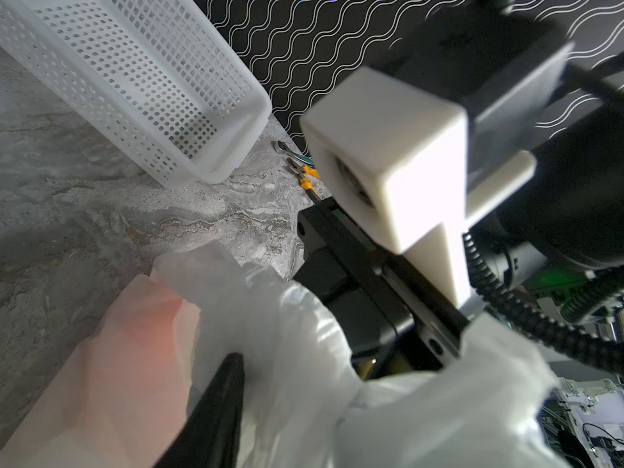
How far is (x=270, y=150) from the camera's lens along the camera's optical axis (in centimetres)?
58.4

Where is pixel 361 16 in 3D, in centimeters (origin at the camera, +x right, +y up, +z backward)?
(10.2, 42.9, -54.8)

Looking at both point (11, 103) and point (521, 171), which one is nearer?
point (521, 171)

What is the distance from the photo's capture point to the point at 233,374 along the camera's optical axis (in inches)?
3.14

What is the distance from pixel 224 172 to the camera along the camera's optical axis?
30.9 cm

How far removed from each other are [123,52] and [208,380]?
485 millimetres

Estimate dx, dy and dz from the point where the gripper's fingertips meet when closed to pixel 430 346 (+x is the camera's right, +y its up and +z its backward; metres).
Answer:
(0.057, 0.005, -0.015)

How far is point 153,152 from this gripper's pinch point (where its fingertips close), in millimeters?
283

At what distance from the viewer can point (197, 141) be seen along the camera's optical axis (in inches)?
16.56

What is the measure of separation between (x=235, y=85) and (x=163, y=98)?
0.402 ft

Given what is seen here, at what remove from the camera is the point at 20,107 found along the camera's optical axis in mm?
242

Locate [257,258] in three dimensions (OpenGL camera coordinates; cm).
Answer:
(-9.7, -3.8, -44.2)

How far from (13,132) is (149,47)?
26.1cm

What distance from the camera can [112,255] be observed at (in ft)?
0.886

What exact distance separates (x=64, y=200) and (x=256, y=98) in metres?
0.320

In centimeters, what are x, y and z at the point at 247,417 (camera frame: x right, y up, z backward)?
(-2.0, -5.3, -8.2)

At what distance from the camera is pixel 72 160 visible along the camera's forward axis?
0.873ft

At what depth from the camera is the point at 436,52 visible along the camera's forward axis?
63 millimetres

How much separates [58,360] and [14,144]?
0.207 meters

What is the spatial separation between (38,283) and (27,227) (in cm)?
5.3

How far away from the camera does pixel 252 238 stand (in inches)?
17.61

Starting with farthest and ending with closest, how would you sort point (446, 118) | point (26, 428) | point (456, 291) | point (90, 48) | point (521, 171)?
point (90, 48), point (26, 428), point (456, 291), point (521, 171), point (446, 118)

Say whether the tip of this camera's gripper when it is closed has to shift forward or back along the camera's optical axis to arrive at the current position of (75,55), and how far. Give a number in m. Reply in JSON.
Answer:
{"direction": "forward", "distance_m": 0.111}

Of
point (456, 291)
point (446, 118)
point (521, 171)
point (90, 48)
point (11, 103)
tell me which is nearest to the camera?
point (446, 118)

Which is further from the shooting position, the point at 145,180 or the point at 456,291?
the point at 145,180

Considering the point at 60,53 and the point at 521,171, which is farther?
the point at 60,53

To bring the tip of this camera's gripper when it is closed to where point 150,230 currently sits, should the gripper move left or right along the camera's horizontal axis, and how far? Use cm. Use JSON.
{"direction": "left", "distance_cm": 19.6}
